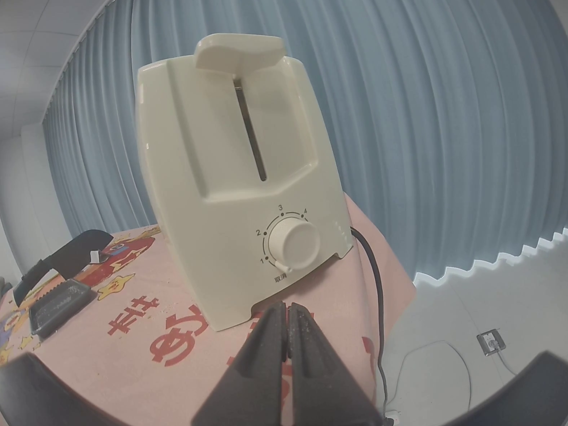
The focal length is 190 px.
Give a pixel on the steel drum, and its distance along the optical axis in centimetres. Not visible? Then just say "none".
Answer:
none
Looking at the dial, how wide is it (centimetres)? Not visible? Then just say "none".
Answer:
Close to 3.1cm.
